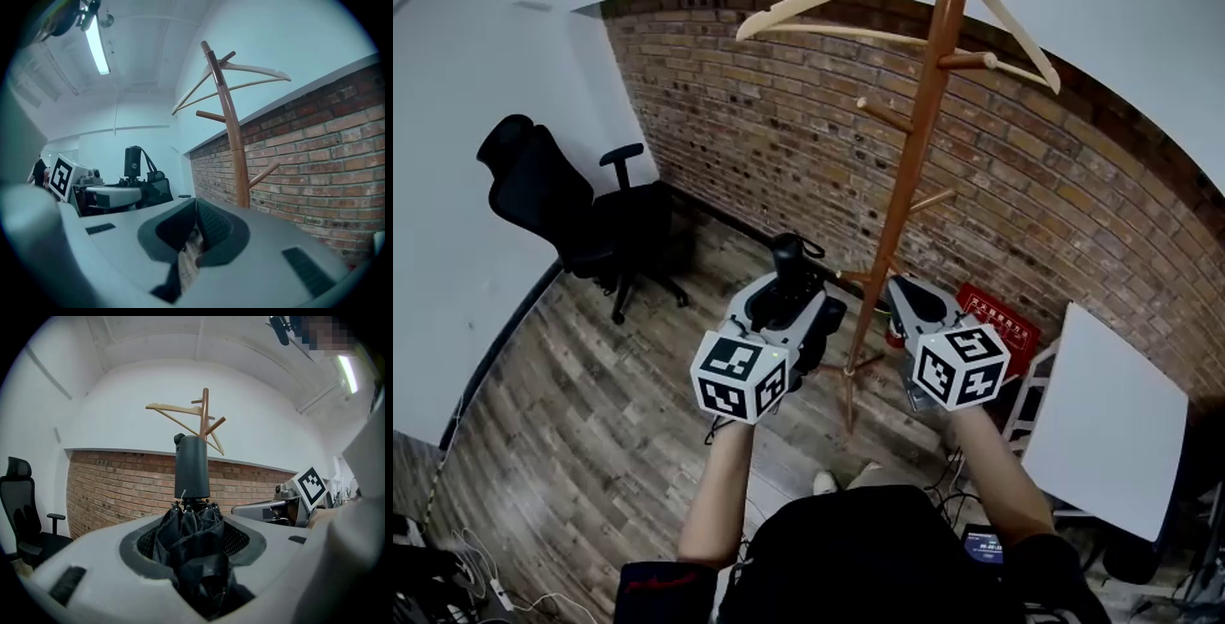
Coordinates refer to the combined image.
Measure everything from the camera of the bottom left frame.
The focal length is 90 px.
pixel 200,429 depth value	35 cm
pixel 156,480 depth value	72 cm
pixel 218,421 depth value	31 cm
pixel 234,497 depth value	76 cm
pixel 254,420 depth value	74 cm
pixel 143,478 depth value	72 cm
